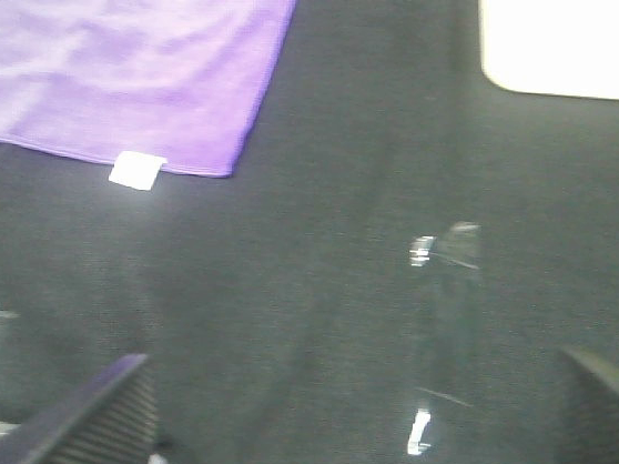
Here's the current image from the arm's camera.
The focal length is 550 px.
**Question:** will need to grip the small white tag, how wide is it
Measure in cm.
**Answer:** Around 3.5 cm

**Question:** From where this photo was taken, how far away is the white bin? Measure in cm.
**Answer:** Around 50.9 cm

**Question:** how far is the white bin at (592, 43) from the small white tag at (137, 169) in real life
Measure in cm.
**Answer:** Around 41.1 cm

